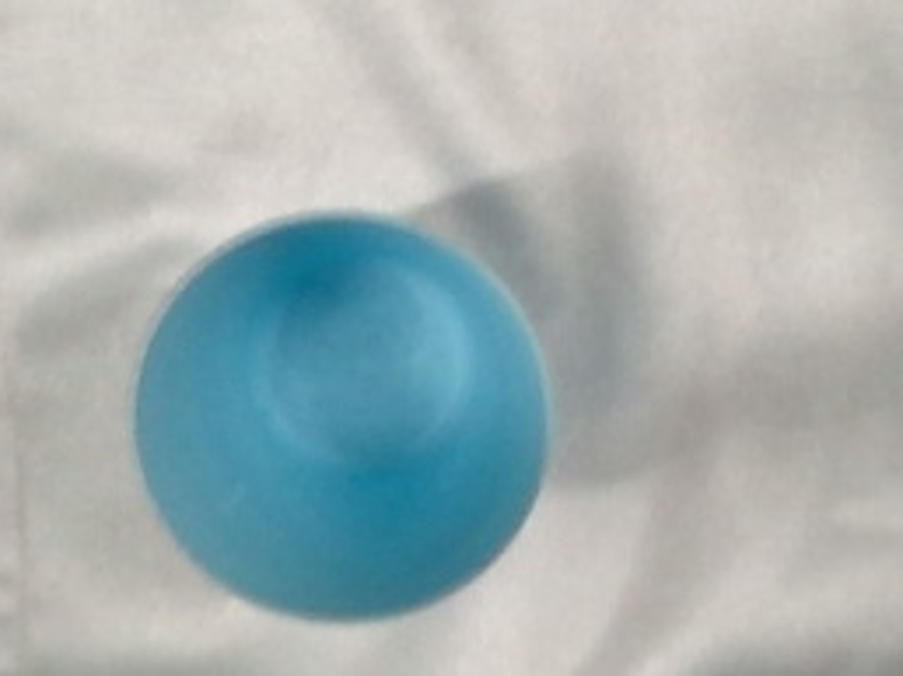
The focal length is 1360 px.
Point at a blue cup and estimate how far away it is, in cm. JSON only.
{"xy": [344, 422], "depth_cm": 25.4}
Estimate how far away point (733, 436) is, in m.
0.329
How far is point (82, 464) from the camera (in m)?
0.328
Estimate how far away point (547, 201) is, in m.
0.326
